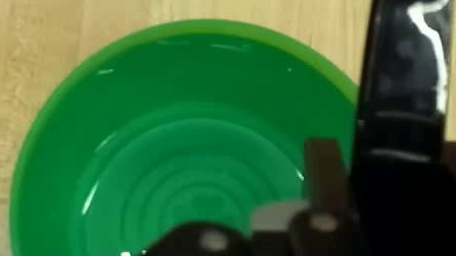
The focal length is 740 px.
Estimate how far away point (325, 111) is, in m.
0.253
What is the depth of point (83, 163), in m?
0.253
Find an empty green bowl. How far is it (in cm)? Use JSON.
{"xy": [184, 140], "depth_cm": 27.3}
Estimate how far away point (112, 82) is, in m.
0.246
